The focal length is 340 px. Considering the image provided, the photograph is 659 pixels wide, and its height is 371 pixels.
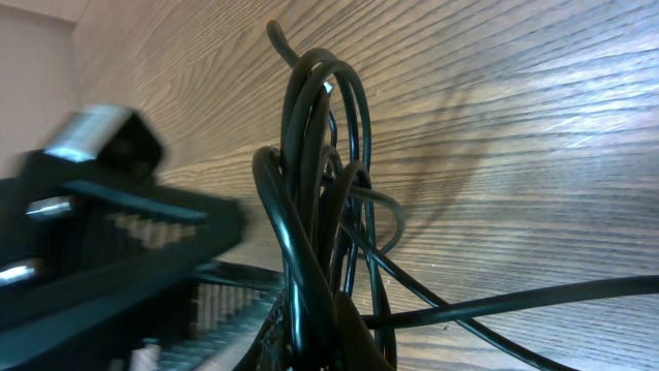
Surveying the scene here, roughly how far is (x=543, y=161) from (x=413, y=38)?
0.381 ft

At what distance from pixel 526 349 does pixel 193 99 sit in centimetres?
43.2

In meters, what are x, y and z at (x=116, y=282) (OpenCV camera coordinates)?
(-0.062, 0.028, 0.096)

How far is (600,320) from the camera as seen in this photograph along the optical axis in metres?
0.179

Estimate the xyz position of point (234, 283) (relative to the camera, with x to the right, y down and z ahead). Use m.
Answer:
(-0.049, 0.051, 0.172)

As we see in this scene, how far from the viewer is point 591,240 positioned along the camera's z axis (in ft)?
0.584

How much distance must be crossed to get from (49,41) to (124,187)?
0.928 m

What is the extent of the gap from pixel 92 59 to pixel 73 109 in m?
0.163

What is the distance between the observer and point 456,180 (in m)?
0.222

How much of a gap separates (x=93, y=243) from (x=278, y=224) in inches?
3.29

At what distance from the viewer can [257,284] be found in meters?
0.175

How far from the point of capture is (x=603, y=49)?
0.166m

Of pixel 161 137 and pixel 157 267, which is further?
pixel 161 137

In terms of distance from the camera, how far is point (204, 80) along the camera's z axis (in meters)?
0.413

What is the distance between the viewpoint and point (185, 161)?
0.468 meters

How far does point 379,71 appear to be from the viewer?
0.251m

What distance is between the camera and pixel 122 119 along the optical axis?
174 mm

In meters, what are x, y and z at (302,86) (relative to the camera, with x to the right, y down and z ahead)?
(-0.007, -0.027, 0.093)

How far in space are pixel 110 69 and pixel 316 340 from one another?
0.752 metres

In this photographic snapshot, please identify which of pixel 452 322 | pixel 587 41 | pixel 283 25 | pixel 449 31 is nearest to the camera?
pixel 587 41

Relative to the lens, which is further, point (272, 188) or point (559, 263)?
point (559, 263)

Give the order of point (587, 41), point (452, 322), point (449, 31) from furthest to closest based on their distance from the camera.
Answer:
1. point (452, 322)
2. point (449, 31)
3. point (587, 41)

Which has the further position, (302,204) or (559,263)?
(559,263)
